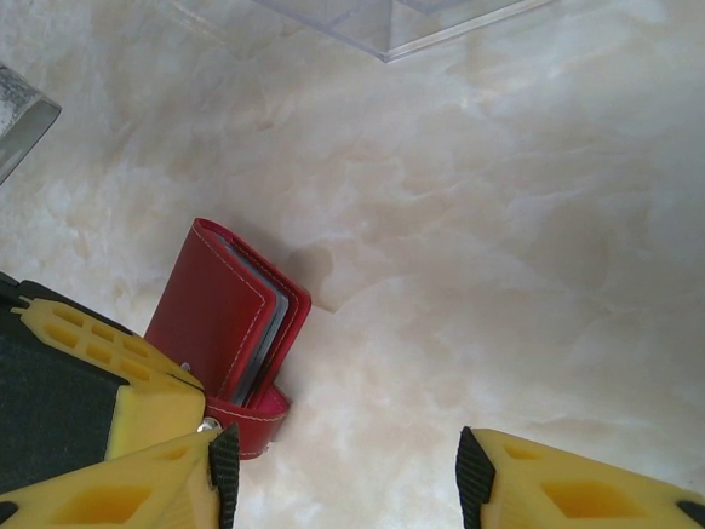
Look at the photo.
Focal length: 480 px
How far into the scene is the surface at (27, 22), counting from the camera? 457 millimetres.
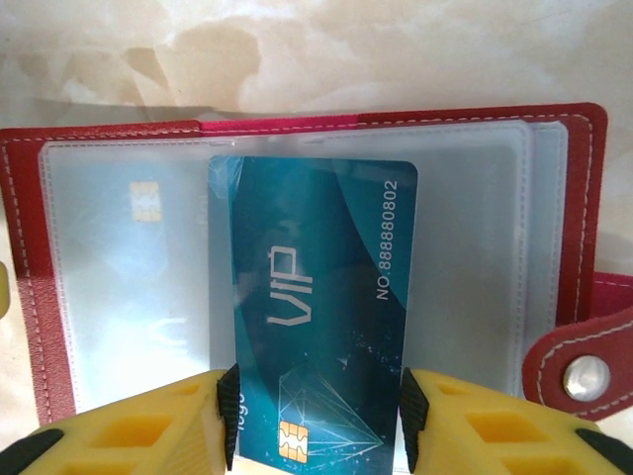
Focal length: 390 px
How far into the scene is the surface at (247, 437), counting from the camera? 110 millimetres.
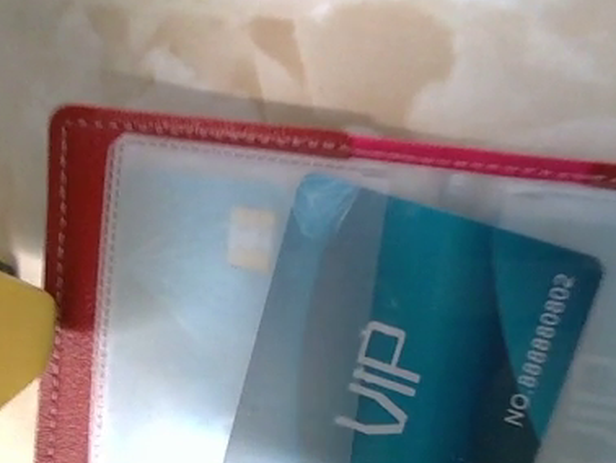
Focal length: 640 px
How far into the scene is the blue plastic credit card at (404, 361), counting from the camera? 113 millimetres.
